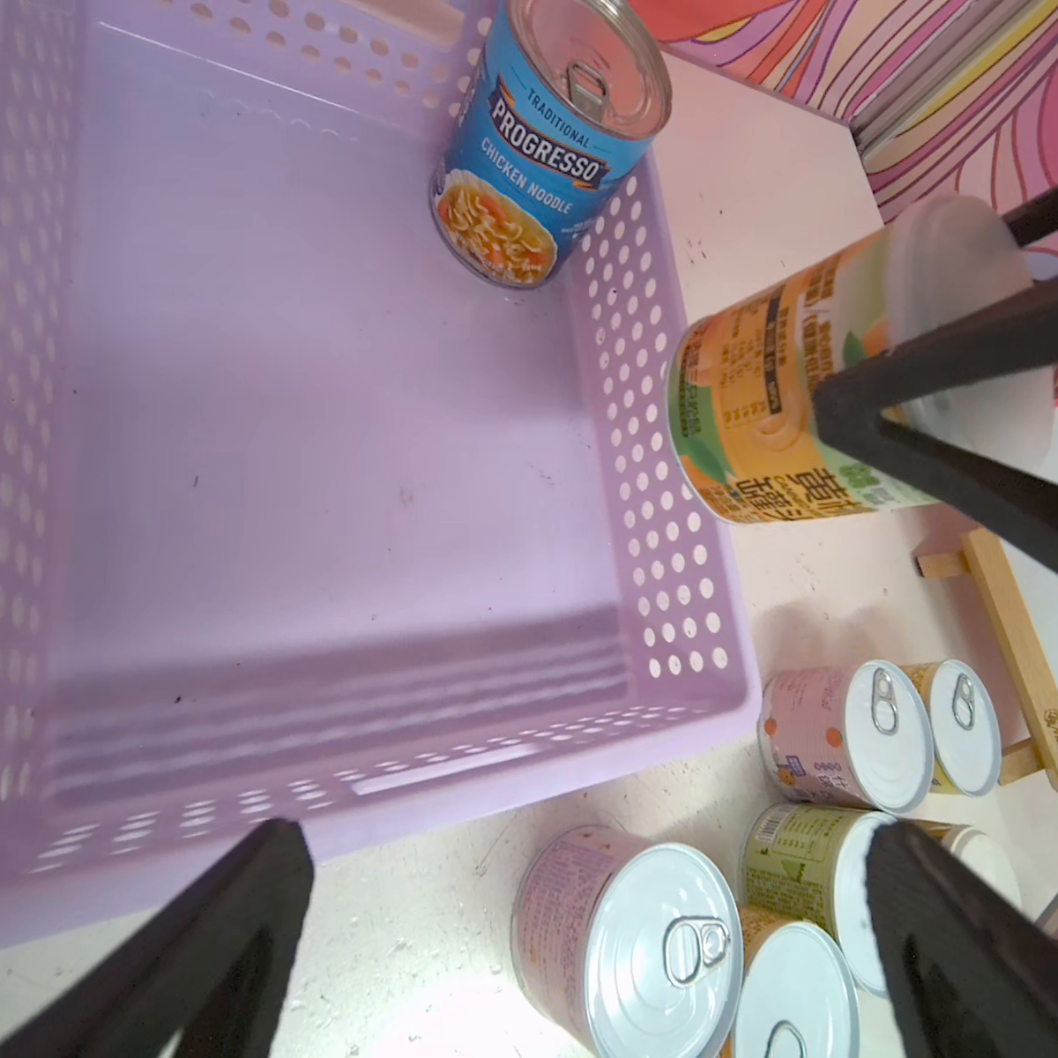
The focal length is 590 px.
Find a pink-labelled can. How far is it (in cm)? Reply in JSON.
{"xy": [626, 923], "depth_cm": 21.8}
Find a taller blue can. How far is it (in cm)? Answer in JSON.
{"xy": [568, 100], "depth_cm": 24.6}
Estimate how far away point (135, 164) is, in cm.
25.1
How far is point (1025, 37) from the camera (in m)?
0.57
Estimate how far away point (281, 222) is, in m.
0.28
